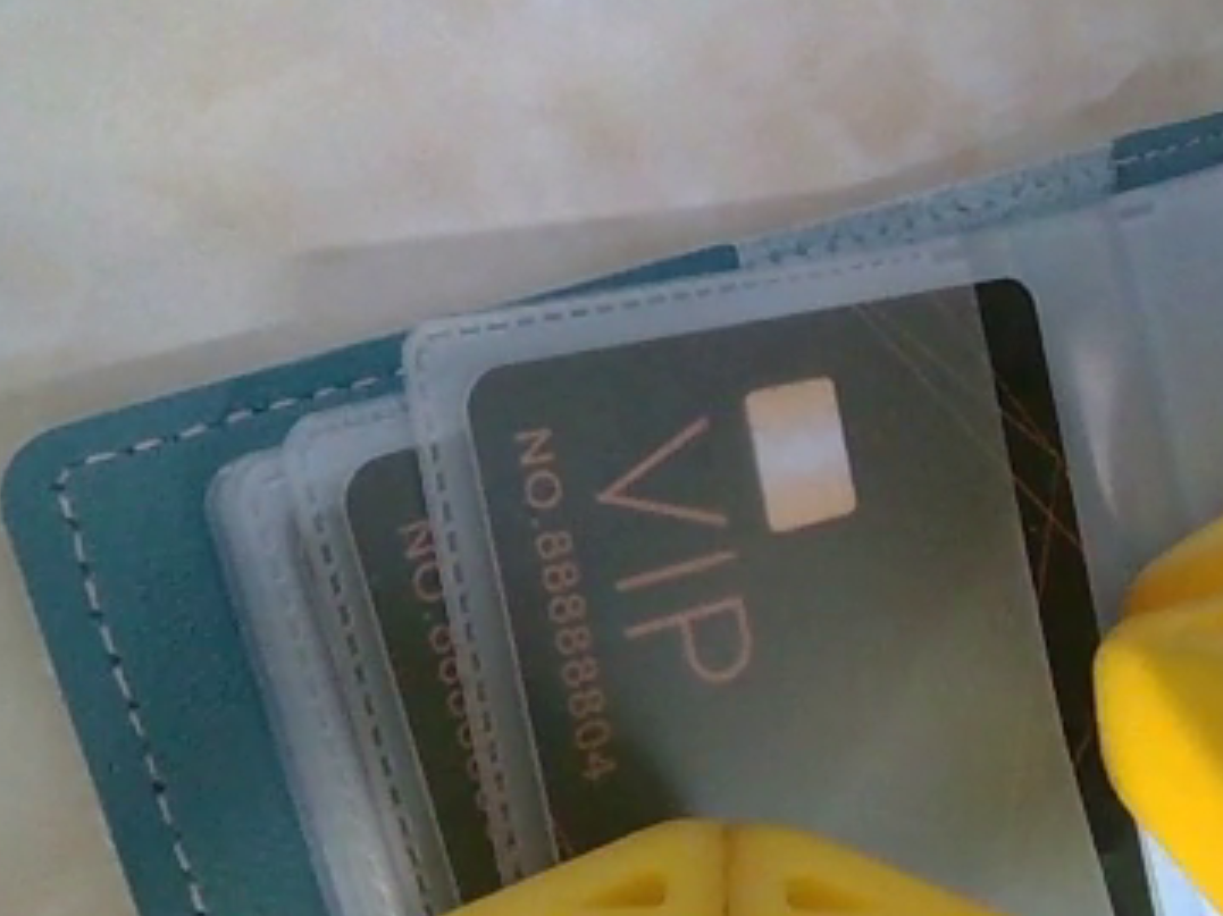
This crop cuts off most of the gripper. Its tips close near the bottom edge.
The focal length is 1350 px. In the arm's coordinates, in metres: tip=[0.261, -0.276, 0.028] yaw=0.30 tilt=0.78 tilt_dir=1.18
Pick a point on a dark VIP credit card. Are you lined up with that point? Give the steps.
Dark VIP credit card: at (771, 601)
Spot straight below the gripper: (619, 853)
Offset right in the image ≈ 0.008 m
Offset up in the image ≈ 0.020 m
Image right, in the arm's axes = (cos(yaw), sin(yaw)) = (cos(0.30), sin(0.30)) = (0.955, 0.296)
Image up, in the arm's axes = (-sin(yaw), cos(yaw)) = (-0.296, 0.955)
Move = offset right · image right + offset up · image up = 0.008 · (0.955, 0.296) + 0.020 · (-0.296, 0.955) = (0.002, 0.021) m
Goal = tip + move = (0.261, -0.276) + (0.002, 0.021) = (0.263, -0.255) m
Length of the move = √(0.002² + 0.021²) = 0.021 m
Lined up (within 0.02 m)? 0.021 ≥ 0.02, so no
